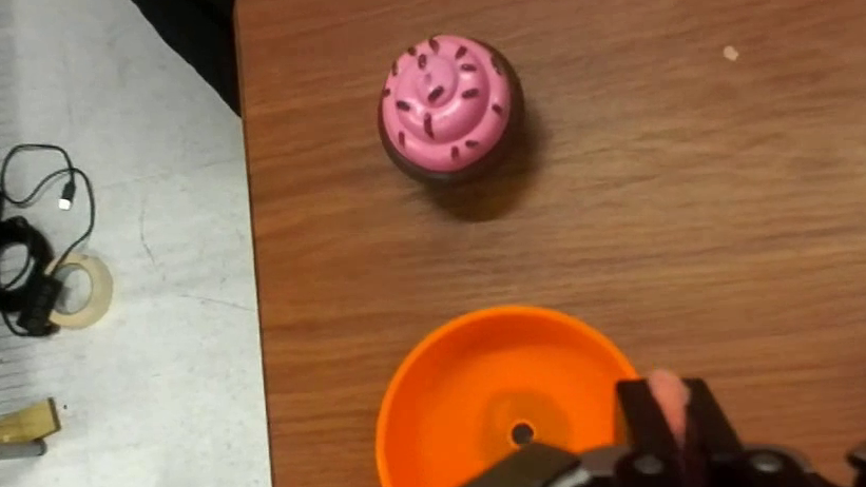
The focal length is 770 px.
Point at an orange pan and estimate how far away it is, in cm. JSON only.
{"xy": [512, 376], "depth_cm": 27.2}
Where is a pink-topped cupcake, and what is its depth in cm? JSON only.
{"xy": [448, 104], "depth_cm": 23.9}
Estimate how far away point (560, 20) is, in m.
0.284
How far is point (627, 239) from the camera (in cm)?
27.3
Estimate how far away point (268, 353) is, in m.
0.297
